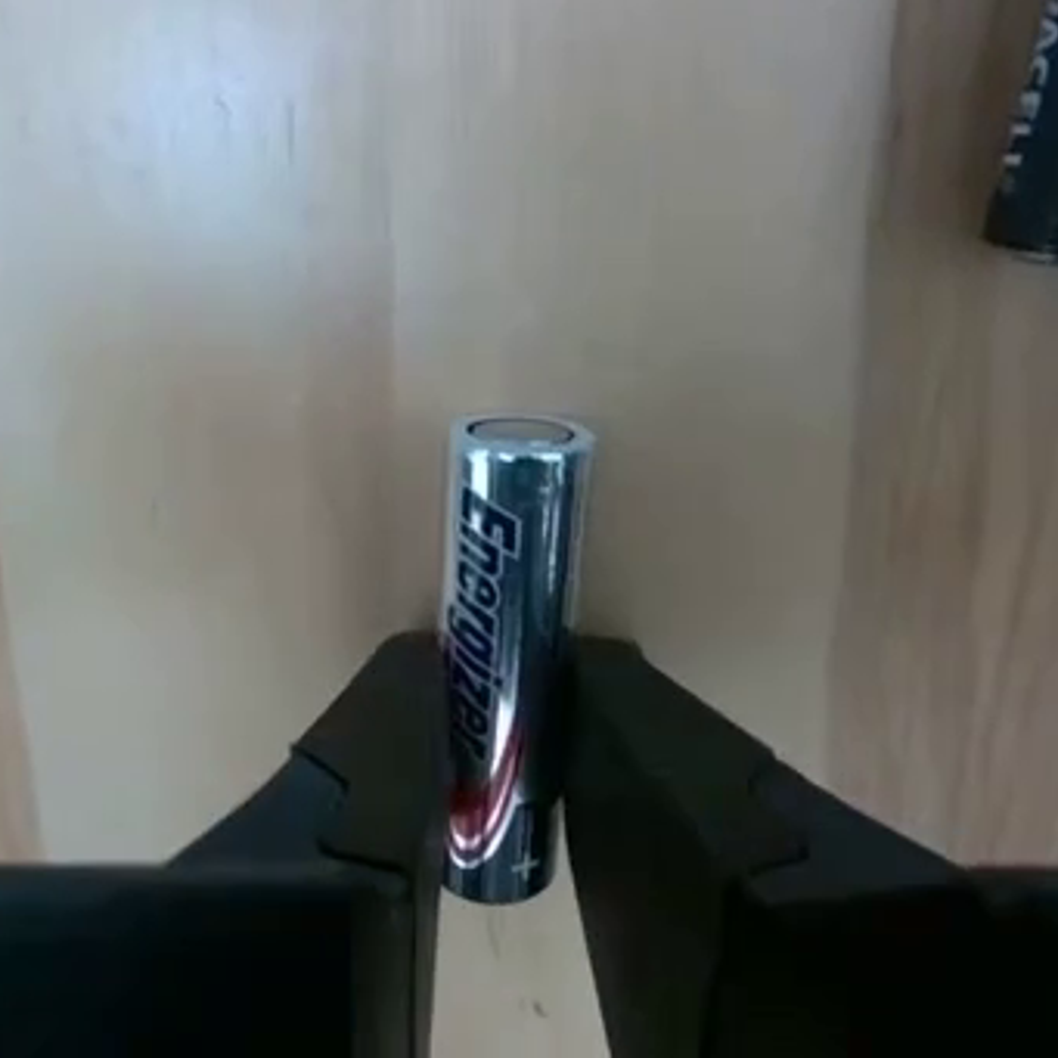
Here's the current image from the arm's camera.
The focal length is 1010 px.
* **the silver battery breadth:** 1.1 centimeters
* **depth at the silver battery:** 8.7 centimeters
